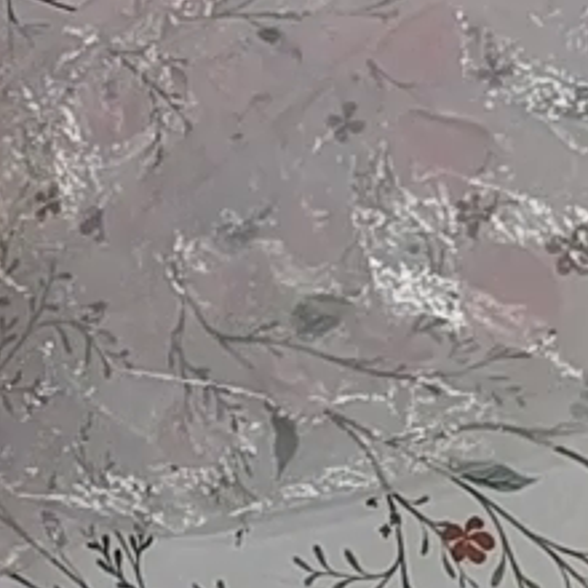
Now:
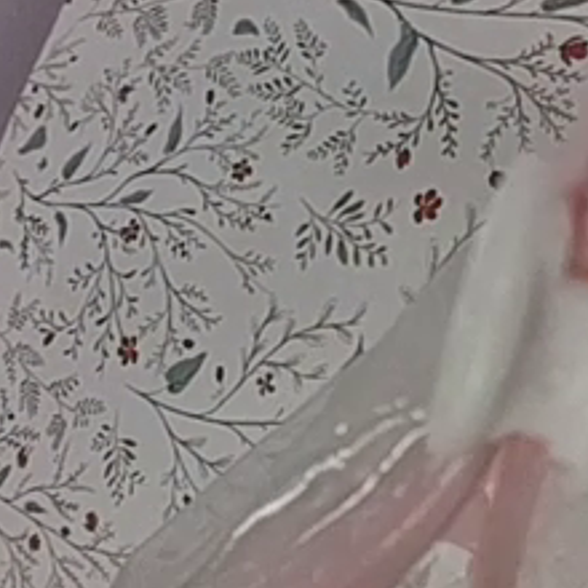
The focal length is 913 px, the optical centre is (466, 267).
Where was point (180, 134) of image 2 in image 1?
out of view
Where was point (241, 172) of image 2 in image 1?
out of view
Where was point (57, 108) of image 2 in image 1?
out of view
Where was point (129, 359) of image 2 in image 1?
out of view
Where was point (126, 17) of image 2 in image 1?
out of view
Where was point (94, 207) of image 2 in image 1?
out of view
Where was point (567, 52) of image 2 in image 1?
out of view
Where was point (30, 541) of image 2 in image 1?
out of view
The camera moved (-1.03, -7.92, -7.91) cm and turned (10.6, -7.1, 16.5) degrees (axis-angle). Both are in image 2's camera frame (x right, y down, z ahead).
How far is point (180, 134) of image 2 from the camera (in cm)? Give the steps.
In image 1: out of view, so can't triangulate
Estimated depth ≈ 54.2 cm
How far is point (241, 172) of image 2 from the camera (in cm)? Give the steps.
In image 1: out of view, so can't triangulate
Estimated depth ≈ 51.1 cm
